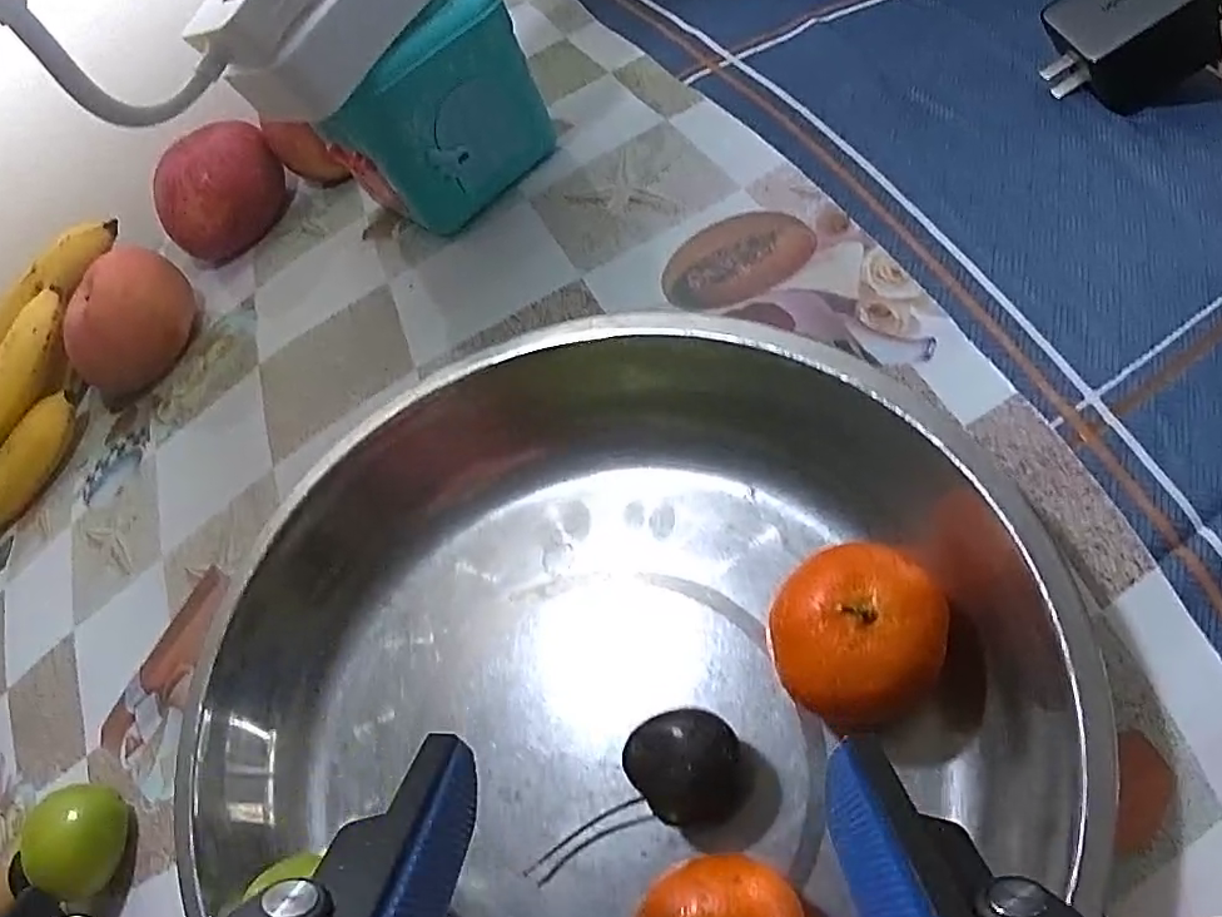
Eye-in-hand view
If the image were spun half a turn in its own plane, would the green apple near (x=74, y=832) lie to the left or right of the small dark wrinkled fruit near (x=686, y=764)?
right
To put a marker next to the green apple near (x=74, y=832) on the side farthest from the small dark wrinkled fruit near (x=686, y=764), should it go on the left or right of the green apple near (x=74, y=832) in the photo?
left
